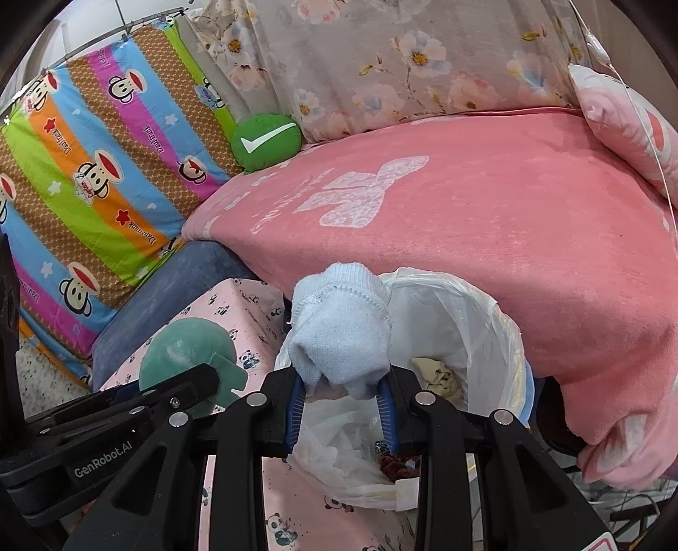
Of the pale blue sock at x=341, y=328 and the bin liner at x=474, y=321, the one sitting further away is the bin liner.
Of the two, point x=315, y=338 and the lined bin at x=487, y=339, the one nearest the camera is point x=315, y=338.
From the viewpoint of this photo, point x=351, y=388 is 9.2 cm away.
